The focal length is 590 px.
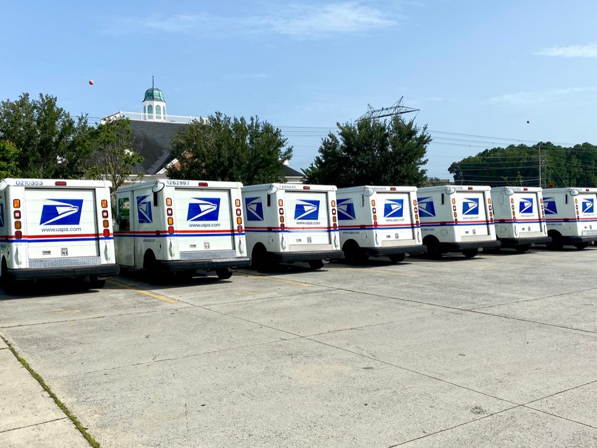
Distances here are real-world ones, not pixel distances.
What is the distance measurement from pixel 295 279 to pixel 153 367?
8.85m

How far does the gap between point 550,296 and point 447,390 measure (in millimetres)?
6647

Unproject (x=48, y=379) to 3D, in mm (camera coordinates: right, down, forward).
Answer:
(-2769, 1728, 6581)

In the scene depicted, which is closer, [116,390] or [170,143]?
[116,390]

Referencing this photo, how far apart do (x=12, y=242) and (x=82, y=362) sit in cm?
635

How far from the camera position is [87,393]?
6.06 m

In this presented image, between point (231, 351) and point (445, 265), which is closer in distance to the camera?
point (231, 351)

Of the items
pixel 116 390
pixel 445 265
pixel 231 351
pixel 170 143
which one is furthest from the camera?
pixel 170 143

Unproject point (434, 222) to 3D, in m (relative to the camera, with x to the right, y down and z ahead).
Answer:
(4.84, -0.05, 20.91)

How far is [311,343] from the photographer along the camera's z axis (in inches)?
316

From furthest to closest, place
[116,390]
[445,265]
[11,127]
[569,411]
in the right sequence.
[11,127] > [445,265] > [116,390] > [569,411]

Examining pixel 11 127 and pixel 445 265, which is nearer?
pixel 445 265

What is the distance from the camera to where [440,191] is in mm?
20702

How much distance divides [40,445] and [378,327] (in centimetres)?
535

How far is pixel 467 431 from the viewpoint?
4771 millimetres

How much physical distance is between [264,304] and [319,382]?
5206 mm

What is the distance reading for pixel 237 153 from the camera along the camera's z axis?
32.5 meters

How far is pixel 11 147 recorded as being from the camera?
1171 inches

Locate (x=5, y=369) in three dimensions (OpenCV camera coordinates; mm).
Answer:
(-3488, 1728, 7062)

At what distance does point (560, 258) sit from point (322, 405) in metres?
17.2

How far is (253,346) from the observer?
25.9 feet

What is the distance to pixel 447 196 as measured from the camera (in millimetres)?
20449

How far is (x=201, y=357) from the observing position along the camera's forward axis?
7415 mm
